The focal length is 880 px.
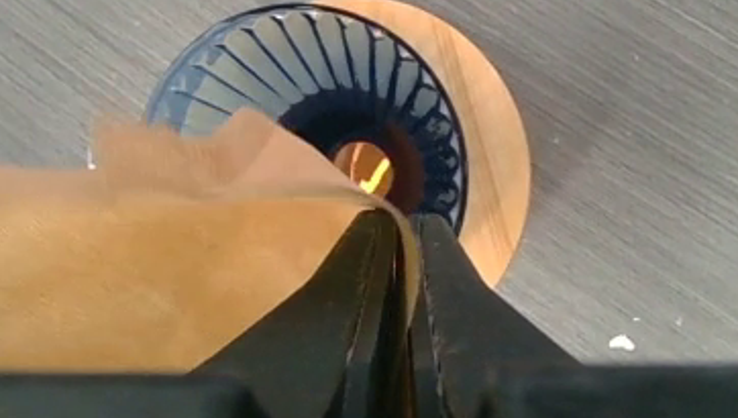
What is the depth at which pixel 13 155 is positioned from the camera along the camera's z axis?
0.48m

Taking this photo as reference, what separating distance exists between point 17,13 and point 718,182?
0.37 metres

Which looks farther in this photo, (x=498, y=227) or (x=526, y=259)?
(x=526, y=259)

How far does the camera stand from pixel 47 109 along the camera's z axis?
0.48 metres

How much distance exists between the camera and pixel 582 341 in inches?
16.18

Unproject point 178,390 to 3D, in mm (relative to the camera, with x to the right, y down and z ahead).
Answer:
(-8, 7, 37)

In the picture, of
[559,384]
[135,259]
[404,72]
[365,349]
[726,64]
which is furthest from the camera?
[726,64]

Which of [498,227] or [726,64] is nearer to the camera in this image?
[498,227]

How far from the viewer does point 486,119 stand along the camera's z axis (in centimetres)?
28.0

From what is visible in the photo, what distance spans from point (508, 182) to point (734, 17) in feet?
0.59

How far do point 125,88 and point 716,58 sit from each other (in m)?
0.29

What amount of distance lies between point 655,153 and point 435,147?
166mm

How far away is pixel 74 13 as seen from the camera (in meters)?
0.47

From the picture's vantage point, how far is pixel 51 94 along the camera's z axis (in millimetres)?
476

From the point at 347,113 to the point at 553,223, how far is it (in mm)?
157

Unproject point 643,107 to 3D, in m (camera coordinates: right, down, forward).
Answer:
(0.127, -0.047, 0.399)

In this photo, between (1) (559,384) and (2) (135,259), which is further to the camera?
(2) (135,259)

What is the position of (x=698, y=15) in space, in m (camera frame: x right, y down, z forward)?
(0.151, -0.089, 0.391)

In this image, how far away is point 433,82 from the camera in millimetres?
254

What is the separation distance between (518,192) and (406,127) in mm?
42

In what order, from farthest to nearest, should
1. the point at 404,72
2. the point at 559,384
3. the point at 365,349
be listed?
the point at 404,72 > the point at 365,349 > the point at 559,384

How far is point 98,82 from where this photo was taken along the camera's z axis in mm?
468

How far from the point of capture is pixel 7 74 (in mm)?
482
